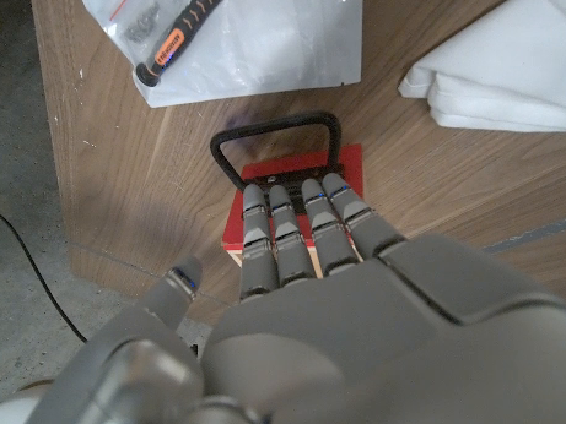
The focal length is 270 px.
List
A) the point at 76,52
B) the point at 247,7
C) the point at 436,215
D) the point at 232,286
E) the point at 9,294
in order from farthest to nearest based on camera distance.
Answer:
the point at 9,294 → the point at 232,286 → the point at 436,215 → the point at 76,52 → the point at 247,7

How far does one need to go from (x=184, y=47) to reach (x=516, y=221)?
328 mm

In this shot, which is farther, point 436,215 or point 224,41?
point 436,215

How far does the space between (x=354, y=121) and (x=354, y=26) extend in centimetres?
6.9

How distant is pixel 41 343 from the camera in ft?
1.88

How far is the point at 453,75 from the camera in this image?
0.547 feet

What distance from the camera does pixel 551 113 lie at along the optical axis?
0.17m

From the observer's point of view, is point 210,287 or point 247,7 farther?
point 210,287

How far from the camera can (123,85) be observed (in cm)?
22.5

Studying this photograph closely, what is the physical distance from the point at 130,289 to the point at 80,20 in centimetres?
60.9

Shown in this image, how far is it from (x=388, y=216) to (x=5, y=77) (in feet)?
3.50

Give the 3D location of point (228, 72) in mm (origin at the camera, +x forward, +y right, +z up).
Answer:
(199, -40, 94)

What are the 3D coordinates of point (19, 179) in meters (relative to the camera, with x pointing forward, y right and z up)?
(0.668, -0.698, 0.079)

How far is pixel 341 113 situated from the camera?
0.716 feet

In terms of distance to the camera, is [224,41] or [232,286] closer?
[224,41]

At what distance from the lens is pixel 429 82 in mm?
180

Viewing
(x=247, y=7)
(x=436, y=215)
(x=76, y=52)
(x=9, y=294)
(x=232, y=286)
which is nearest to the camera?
(x=247, y=7)

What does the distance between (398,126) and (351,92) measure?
0.153ft

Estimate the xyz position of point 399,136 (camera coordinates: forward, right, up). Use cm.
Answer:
(22.8, 9.2, 5.5)

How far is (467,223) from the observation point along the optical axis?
29.5cm

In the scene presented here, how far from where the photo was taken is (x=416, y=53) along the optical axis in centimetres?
18.1

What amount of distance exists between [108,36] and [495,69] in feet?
0.80

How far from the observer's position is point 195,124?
0.24 m
